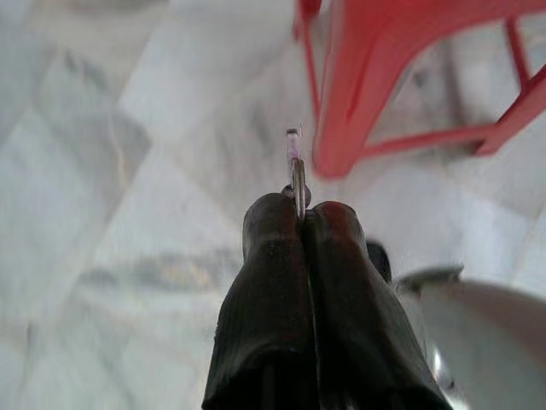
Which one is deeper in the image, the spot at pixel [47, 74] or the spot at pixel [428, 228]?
The spot at pixel [47, 74].

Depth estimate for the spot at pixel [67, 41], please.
0.856 metres.

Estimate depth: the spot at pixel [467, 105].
0.650 metres.

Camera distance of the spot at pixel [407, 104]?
0.664 metres.

